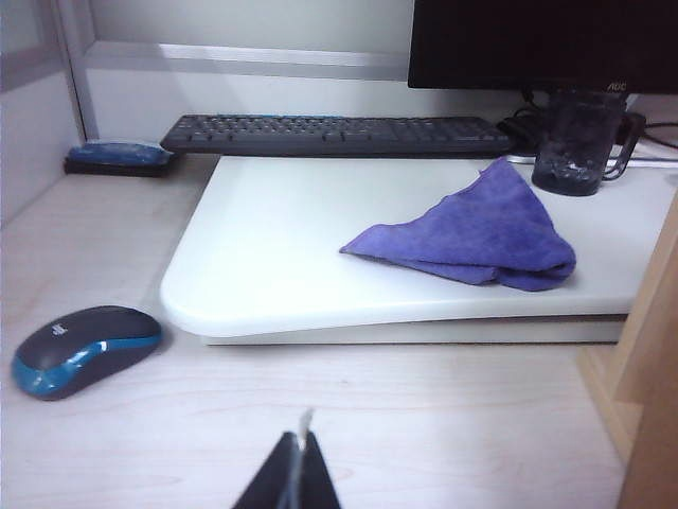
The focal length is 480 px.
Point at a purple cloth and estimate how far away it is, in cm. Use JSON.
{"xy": [491, 232], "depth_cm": 37.2}
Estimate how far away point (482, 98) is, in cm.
73.1
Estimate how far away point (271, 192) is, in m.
0.509
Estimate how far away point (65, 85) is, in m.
0.654
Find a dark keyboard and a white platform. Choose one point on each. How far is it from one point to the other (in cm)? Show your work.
Dark keyboard: pixel (234, 135), depth ~ 61.5 cm
White platform: pixel (257, 267), depth ~ 37.8 cm
Offset across the image ~ 17.9 cm
Depth offset = 61.5 - 37.8 = 23.7 cm
Straight-line distance = sqrt(offset across the image**2 + depth offset**2) = sqrt(17.9**2 + 23.7**2) = 29.7 cm
